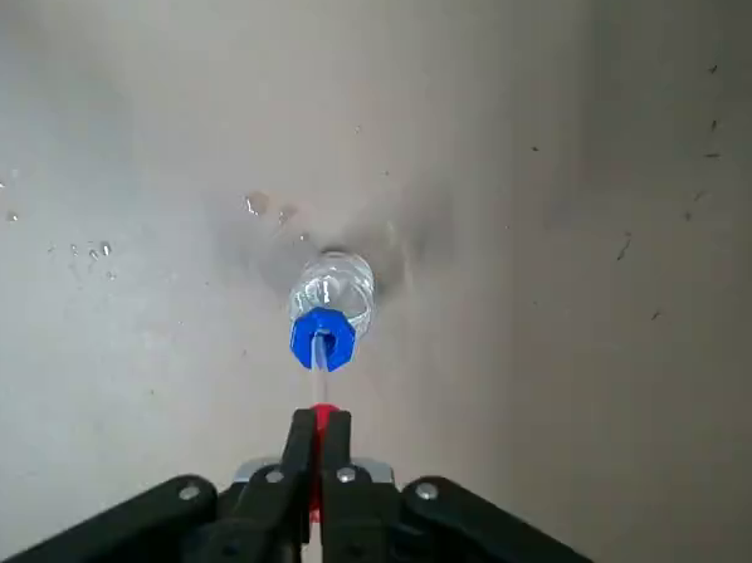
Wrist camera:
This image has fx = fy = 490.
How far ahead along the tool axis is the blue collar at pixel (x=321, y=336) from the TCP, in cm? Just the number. 10.7
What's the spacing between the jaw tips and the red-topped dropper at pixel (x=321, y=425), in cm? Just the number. 1.9
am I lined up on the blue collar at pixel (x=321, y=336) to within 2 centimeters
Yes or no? yes
